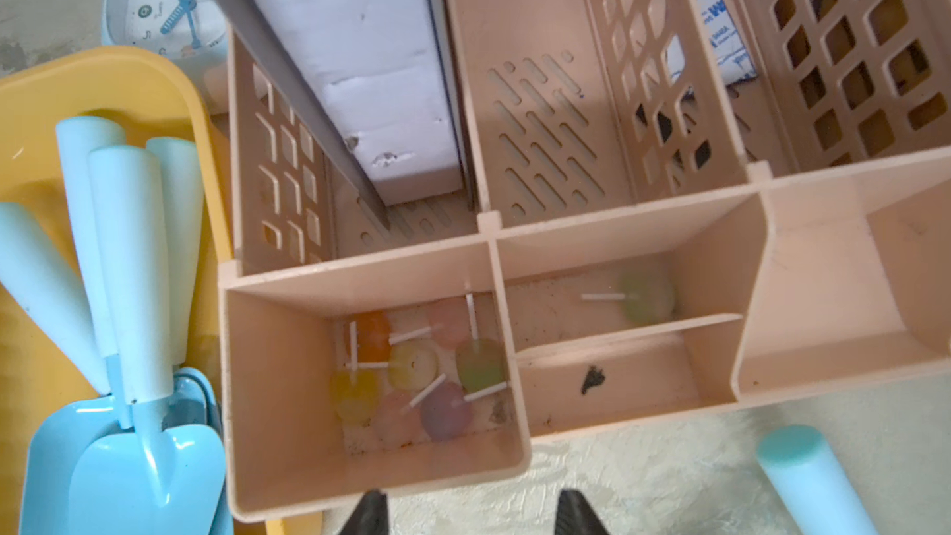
Input: To get the small white clock near 163,16 more centred, should the arm rotate the camera a bit right?
Output: no
Input: Ranking the objects by how close they appear to the image's bottom edge, closest first, does the pale blue plastic toy shovel near 146,488 rank above the small white clock near 163,16?
Output: yes
